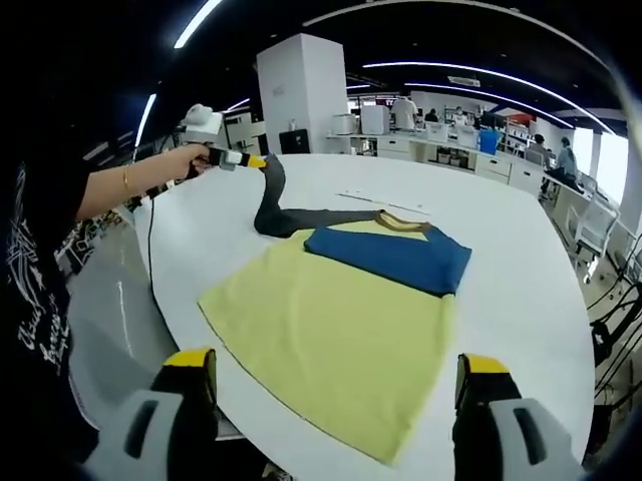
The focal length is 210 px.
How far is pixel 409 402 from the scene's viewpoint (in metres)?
0.17

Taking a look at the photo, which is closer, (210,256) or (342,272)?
(342,272)

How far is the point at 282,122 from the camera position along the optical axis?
2.65 metres

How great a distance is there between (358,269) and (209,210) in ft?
2.03

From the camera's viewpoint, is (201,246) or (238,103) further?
(238,103)

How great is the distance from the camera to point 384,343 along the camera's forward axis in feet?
0.77

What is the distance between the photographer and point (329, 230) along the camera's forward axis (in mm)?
447

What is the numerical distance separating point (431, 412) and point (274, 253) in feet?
1.22

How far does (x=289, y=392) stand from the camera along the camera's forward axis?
19.3 cm

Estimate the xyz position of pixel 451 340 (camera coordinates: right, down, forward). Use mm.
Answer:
(151, 107, 222)

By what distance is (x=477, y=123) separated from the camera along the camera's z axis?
404.5cm

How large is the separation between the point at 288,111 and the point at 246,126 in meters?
3.85

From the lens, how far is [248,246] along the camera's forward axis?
0.44m

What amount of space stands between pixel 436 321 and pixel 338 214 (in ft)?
1.14

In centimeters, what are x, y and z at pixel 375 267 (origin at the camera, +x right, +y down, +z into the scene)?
(7.1, 1.8, 34.4)

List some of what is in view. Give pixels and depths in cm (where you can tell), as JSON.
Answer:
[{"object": "dark sleeve", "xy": [275, 204]}, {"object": "table", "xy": [523, 271]}, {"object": "shirt", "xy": [341, 321], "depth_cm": 26.9}]

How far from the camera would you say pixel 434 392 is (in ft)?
0.57

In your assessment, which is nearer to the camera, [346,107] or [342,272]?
[342,272]
